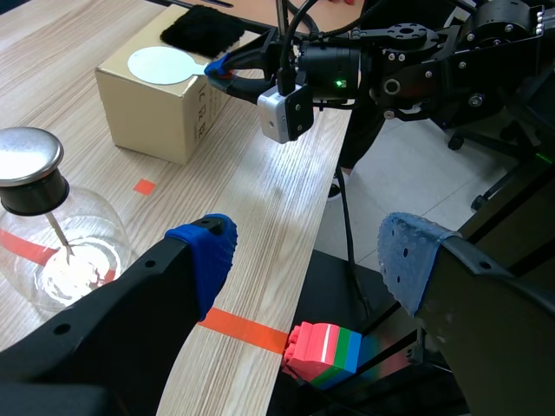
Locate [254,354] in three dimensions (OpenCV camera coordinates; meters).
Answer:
(-0.023, 0.125, 0.304)

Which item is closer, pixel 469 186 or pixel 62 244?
pixel 62 244

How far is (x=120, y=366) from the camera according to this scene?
7.8 centimetres

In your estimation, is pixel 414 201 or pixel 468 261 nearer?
pixel 468 261

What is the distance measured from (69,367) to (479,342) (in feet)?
0.306

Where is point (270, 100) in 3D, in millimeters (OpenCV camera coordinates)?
(-8, -91, 272)

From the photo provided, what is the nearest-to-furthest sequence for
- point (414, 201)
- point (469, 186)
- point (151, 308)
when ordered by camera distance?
point (151, 308)
point (414, 201)
point (469, 186)

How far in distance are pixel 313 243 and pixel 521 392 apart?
0.312 meters

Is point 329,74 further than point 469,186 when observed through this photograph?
No

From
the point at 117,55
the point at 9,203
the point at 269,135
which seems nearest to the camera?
the point at 9,203

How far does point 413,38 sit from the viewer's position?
0.295 metres

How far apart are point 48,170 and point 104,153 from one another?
228mm

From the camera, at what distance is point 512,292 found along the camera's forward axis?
7.4 cm

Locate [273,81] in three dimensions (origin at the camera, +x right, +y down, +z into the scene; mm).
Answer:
(-6, -132, 334)

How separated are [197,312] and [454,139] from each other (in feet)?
6.396

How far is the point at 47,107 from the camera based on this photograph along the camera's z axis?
44.4 centimetres

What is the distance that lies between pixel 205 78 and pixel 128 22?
13.35 inches

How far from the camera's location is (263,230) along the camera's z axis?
0.386 metres

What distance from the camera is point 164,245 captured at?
0.104m

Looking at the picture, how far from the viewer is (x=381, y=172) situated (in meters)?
1.579

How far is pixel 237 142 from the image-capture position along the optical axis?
46.3cm

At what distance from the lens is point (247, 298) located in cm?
33.5

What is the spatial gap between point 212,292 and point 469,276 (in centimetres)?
8.2
